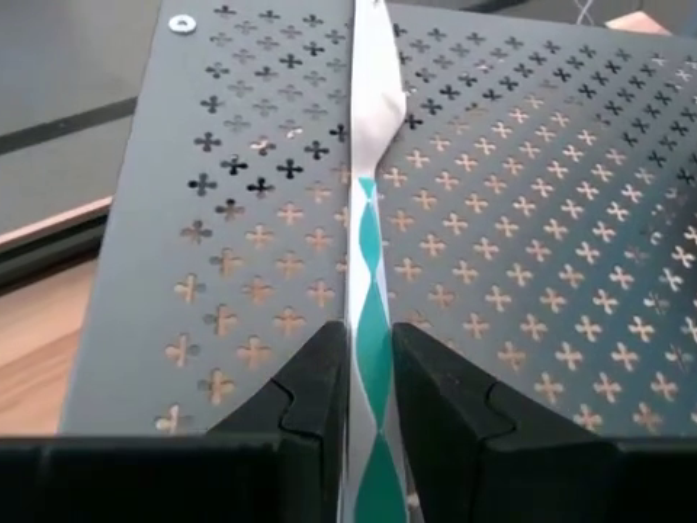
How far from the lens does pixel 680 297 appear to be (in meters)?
0.119

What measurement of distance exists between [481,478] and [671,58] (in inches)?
7.27

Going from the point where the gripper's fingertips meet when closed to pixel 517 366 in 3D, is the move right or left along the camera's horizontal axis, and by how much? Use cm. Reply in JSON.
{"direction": "right", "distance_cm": 3.1}

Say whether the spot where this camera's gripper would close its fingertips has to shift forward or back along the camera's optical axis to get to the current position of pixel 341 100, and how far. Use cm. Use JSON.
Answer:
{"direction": "forward", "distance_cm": 2.9}

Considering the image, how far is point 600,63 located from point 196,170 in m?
0.143

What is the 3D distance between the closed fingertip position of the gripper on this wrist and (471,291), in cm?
2.7

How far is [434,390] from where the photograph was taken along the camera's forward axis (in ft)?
0.245

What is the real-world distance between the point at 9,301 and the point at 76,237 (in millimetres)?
48

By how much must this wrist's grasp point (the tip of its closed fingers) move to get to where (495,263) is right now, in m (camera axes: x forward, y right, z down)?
(0.008, 0.031, -0.020)

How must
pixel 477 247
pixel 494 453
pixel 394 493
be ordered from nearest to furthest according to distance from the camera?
pixel 494 453, pixel 394 493, pixel 477 247

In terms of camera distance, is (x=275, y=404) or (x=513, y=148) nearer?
(x=275, y=404)

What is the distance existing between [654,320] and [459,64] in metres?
0.096

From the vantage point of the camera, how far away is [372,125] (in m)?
0.133

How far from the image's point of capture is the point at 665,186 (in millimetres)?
143

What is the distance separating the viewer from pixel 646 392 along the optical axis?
0.101m

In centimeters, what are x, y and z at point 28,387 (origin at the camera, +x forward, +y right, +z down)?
(22.5, -16.0, 6.3)

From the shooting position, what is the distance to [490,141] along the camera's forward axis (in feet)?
0.459

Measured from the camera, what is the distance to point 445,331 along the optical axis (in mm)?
105

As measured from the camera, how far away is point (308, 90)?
0.138 meters

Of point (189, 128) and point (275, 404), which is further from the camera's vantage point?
point (189, 128)

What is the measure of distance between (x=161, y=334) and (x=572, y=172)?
0.120 meters

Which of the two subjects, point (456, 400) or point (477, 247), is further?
point (477, 247)

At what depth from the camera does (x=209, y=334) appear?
3.82 inches

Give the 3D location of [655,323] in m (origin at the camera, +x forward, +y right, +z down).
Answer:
(0.112, 0.072, 0.014)

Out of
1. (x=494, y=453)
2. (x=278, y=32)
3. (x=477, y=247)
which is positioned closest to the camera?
(x=494, y=453)

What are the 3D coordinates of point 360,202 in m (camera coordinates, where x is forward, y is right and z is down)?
(0.119, 0.003, -0.015)

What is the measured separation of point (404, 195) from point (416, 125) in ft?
0.088
